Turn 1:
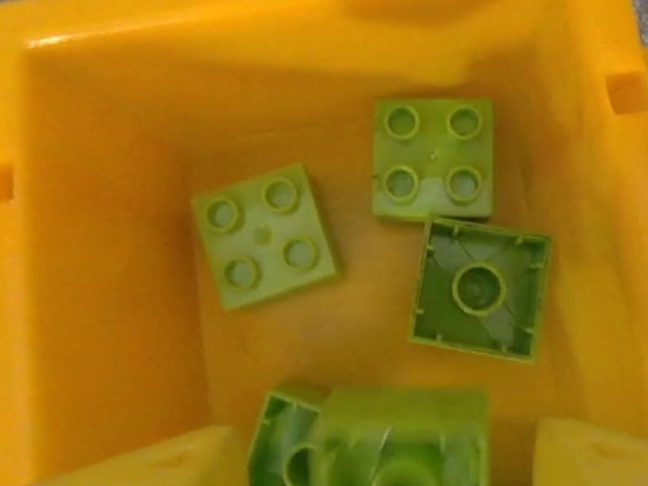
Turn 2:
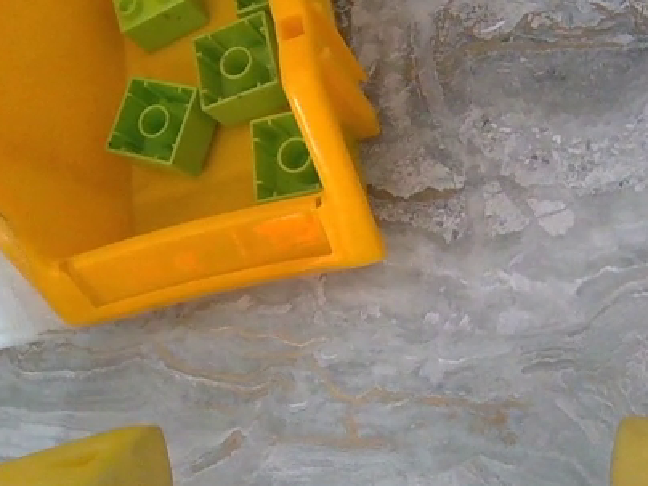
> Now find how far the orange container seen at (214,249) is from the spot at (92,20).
13.0 centimetres.
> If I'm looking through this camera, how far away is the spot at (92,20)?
26.9 centimetres.
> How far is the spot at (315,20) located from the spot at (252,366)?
13.1 centimetres.
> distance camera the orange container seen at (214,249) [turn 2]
20.8 centimetres.
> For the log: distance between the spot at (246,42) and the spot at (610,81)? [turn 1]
6.8 centimetres.
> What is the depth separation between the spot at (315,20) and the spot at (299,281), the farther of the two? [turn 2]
7.0 centimetres.
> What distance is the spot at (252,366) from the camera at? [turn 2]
24.1 centimetres.
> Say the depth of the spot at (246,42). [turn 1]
12.3 centimetres.
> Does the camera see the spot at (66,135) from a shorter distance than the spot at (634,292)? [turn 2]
No.
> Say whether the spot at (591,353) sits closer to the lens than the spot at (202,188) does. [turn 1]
Yes.
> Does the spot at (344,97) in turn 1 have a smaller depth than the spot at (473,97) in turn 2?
Yes.
